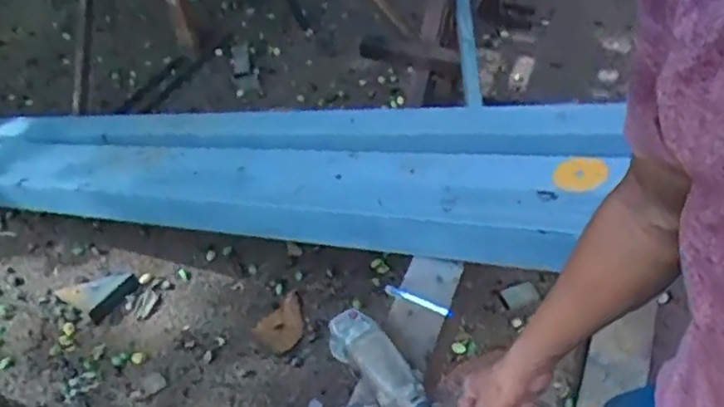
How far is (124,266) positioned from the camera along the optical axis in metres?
1.887

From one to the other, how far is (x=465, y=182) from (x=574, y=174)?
196mm

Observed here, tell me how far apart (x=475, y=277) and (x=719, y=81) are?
141.9 cm

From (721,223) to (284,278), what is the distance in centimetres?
158.3

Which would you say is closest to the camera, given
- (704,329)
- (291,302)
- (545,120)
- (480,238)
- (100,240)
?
(704,329)

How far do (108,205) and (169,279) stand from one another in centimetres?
29.3

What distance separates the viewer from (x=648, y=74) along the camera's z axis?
0.348 m

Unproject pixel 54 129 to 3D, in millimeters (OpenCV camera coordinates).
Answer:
(-1008, -243, 2098)

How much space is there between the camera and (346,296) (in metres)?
1.722

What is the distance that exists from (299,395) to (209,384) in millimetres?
226

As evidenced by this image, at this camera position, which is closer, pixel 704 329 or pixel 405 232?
pixel 704 329

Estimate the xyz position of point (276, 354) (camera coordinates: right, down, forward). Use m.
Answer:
(-0.215, 0.381, 1.620)

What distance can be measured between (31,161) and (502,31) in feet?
5.976

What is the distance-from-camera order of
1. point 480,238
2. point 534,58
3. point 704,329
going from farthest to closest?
point 534,58, point 480,238, point 704,329

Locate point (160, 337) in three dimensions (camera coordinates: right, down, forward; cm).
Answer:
(-52.8, 35.2, 168.0)

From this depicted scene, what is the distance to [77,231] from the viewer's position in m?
2.023

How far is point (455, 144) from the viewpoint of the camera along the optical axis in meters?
1.290

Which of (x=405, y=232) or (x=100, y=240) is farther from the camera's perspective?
(x=100, y=240)

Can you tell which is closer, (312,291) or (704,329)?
(704,329)

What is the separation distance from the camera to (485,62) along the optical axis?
248.9cm

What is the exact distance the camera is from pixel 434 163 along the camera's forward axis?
4.120 ft

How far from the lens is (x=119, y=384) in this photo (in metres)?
1.585

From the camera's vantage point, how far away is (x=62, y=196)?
1753 mm
